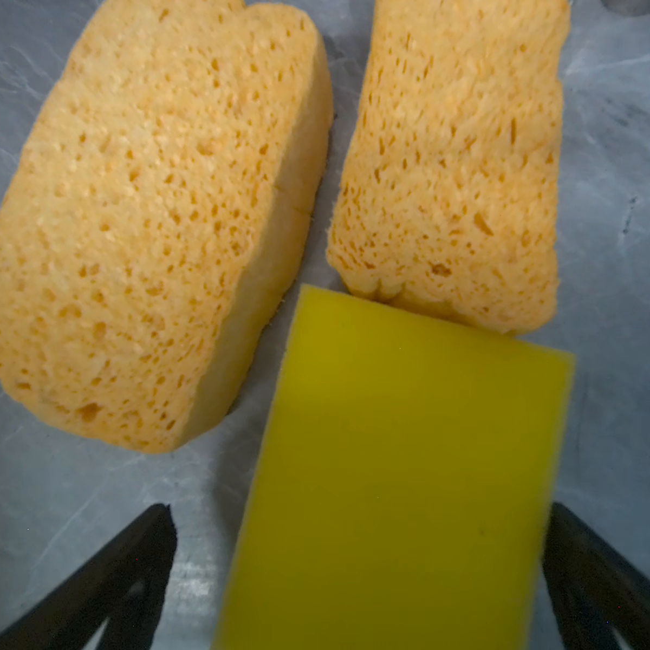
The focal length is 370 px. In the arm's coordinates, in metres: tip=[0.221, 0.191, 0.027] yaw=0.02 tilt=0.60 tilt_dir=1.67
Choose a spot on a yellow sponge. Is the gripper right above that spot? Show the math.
Yellow sponge: at (394, 478)
Spot straight below the gripper: (357, 522)
Gap right in the image ≈ 0.009 m
Gap up in the image ≈ 0.013 m
Image right, in the arm's axes = (cos(yaw), sin(yaw)) = (cos(0.02), sin(0.02)) = (1.000, 0.020)
Image up, in the arm's axes = (-sin(yaw), cos(yaw)) = (-0.020, 1.000)
Move = gap right · image right + gap up · image up = 0.009 · (1.000, 0.020) + 0.013 · (-0.020, 1.000) = (0.009, 0.013) m
Goal = tip + move = (0.221, 0.191) + (0.009, 0.013) = (0.230, 0.204) m
Length of the move = √(0.009² + 0.013²) = 0.016 m
Lined up (within 0.02 m)? 0.016 < 0.02, so yes
